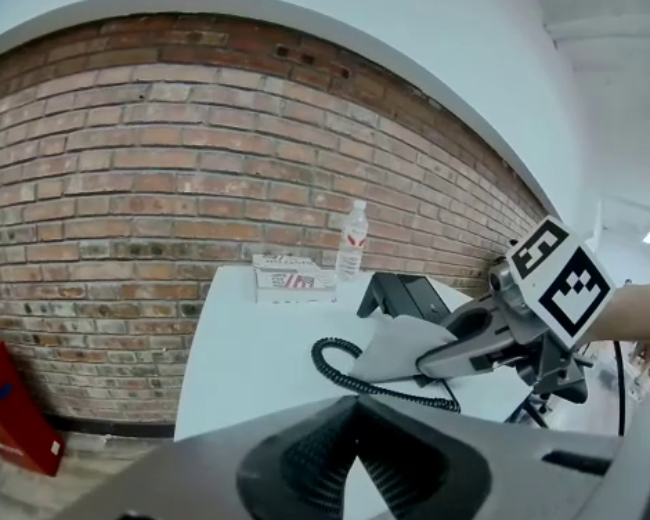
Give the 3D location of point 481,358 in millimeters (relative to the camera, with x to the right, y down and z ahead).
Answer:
(138, 84, 139)

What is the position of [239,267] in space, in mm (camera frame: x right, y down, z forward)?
(-239, 17, 576)

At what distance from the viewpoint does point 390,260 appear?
784mm

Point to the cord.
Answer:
(349, 382)

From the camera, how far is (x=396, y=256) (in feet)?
2.589

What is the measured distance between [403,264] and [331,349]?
0.630 meters

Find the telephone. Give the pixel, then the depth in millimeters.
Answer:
(403, 293), 308 millimeters

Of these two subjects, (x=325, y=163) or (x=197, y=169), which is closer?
(x=197, y=169)

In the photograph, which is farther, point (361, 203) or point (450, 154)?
point (450, 154)

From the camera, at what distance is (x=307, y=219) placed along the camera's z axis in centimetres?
63.7

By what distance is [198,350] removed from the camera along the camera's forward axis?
0.761 ft

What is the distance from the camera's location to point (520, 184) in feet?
3.269

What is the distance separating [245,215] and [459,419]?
615 mm

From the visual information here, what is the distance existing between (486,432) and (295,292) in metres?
0.378

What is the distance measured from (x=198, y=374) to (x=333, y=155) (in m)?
0.629

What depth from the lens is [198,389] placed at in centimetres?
17.5

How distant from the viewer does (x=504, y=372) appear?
24.2 centimetres

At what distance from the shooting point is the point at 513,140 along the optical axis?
2.256 feet

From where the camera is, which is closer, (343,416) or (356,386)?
(343,416)
